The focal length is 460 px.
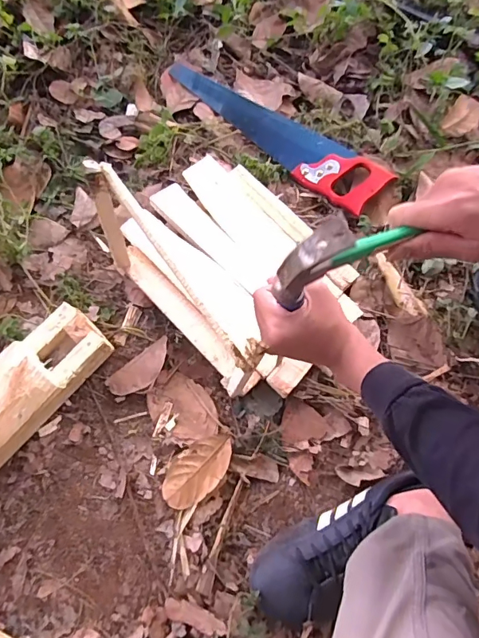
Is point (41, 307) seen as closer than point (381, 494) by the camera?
No

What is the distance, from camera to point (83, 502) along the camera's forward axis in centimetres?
63.9

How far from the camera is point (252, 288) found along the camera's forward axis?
0.685m

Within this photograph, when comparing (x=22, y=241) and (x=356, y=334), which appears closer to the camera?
(x=356, y=334)

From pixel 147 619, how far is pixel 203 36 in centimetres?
97.4

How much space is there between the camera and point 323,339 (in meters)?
0.444

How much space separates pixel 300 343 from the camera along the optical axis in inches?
17.52

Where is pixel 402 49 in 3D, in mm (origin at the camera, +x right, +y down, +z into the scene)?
(287, -474, 762)

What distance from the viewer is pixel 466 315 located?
663 millimetres

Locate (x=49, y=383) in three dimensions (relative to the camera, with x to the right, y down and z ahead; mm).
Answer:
(-254, 83, 621)

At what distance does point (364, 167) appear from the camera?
0.727 meters

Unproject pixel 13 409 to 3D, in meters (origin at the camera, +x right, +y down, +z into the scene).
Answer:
(-0.293, 0.114, 0.606)

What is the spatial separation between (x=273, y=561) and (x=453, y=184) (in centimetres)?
46.3

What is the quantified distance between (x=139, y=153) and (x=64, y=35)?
0.251m

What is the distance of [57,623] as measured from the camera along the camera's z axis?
1.952 feet

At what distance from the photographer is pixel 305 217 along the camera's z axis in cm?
74.3

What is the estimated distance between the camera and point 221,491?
2.064 feet

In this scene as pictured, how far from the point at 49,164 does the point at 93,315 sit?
0.279 metres

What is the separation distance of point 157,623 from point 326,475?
0.880 feet

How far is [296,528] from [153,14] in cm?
98.2

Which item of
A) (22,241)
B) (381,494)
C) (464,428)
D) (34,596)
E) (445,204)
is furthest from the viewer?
(22,241)

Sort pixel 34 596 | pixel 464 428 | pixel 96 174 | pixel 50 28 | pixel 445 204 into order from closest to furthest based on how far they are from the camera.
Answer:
pixel 445 204
pixel 464 428
pixel 96 174
pixel 34 596
pixel 50 28

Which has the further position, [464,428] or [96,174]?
[96,174]
